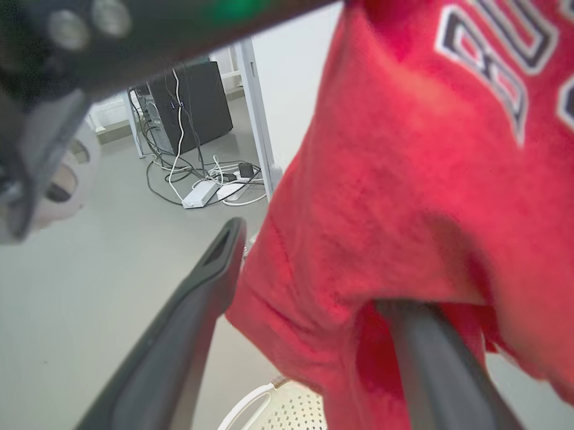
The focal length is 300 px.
| the surface at (x=187, y=235) depth (from camera) | 104.9 cm |
| the surface at (x=139, y=312) depth from viewpoint | 77.6 cm |
| farthest of the surface at (x=10, y=414) and the surface at (x=112, y=312) | the surface at (x=112, y=312) |
| straight-line distance the surface at (x=185, y=199) to the surface at (x=47, y=367) | 72.0 cm |
